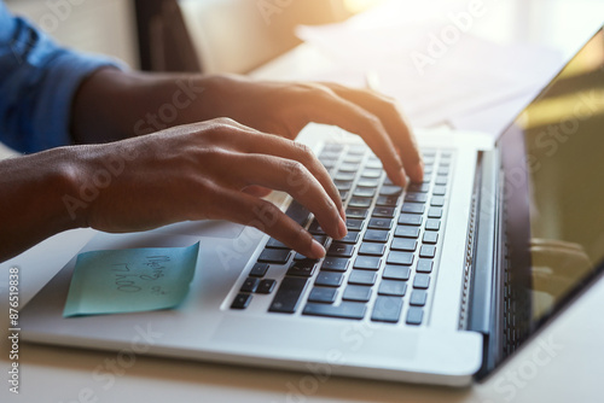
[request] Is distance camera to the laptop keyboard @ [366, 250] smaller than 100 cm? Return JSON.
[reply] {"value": true}
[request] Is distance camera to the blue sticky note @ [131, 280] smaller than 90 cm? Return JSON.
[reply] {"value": true}
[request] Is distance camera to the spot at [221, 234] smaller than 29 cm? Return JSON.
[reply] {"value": false}
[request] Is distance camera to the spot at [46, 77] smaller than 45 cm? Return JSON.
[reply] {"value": false}
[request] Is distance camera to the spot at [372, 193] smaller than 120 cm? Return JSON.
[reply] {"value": true}
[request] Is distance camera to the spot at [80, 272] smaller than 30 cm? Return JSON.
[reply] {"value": false}
